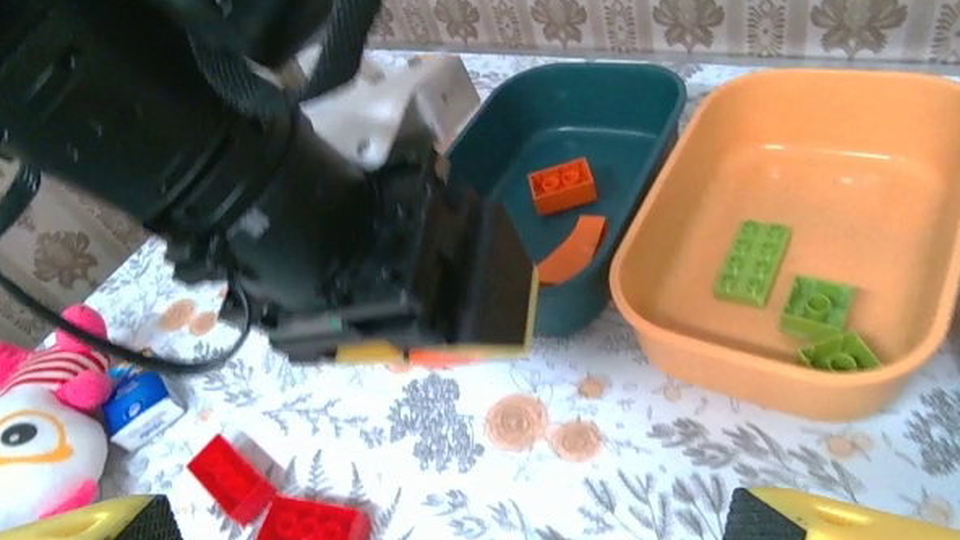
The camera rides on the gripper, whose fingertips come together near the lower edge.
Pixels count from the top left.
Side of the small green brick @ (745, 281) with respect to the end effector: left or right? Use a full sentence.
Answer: To line up with the small green brick @ (745, 281), the gripper must shift right.
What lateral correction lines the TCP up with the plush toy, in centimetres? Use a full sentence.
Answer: Measured left/right from the fingertips, the plush toy sits 28.6 centimetres left.
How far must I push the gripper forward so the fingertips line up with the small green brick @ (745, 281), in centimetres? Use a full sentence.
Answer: Along where the gripper points, the separation between its tips and the small green brick @ (745, 281) is 29.3 centimetres.
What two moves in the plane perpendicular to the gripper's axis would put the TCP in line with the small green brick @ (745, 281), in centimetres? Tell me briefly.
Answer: Shift 19.2 centimetres right and 9.9 centimetres down.
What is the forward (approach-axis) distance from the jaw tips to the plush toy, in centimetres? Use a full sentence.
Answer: Along the tool axis, the plush toy sits beyond the tool tip by 26.8 centimetres.
